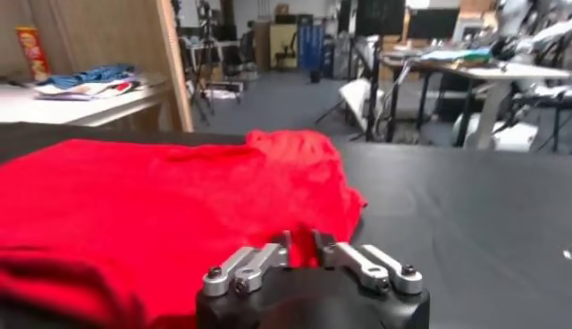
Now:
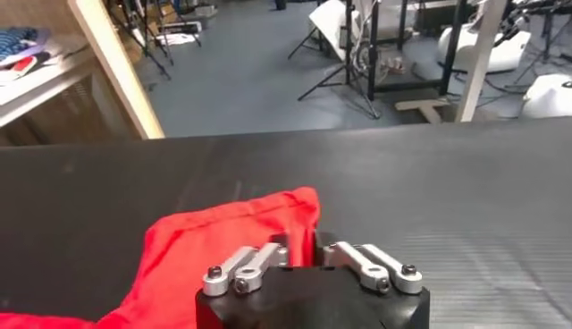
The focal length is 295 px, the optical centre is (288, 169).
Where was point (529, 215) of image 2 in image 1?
[448, 185]
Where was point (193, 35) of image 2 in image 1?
[235, 93]
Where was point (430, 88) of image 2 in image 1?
hidden
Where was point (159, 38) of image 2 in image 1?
[205, 92]
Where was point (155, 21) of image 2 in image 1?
[204, 77]
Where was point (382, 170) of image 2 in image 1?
[367, 160]
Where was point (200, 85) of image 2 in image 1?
[234, 134]
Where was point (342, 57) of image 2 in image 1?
[364, 126]
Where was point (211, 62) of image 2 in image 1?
[247, 116]
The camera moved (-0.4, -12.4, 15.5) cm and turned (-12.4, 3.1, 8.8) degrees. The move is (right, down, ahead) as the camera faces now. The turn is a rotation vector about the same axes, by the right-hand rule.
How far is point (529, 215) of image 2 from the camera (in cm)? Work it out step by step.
Same point in image 1: (448, 185)
Lens distortion: small
Without the rotation = (448, 185) rotated by (12.4, -3.1, -8.8) degrees = (427, 98)
Parallax in y = 98 − 215 = -117 px
Pixels from centre = 98 − 169 = -71 px
Depth = (focal length × move down − pixels from centre × move ahead) / parallax = (295 × (-12.4) − (-71) × 15.5) / (-117) = (-3658 − (-1100.5)) / (-117) = -2557.5 / (-117) = 21.9 cm
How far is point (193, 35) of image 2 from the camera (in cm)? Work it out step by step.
Same point in image 1: (235, 93)
Lens distortion: small
Without the rotation = (235, 93) rotated by (12.4, -3.1, -8.8) degrees = (196, 30)
Parallax in y = 30 − 35 = -5 px, too small to triangulate
Depth by eye ≈ 397.8 cm
